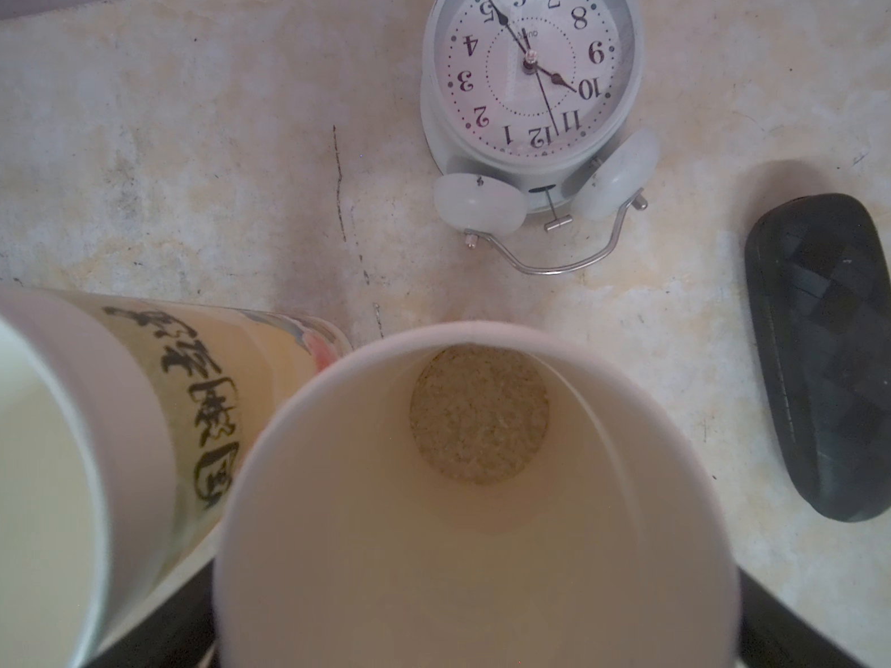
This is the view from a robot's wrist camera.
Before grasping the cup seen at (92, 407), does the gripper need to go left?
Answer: yes
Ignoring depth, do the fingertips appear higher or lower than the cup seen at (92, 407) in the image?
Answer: lower
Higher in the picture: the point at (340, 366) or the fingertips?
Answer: the point at (340, 366)
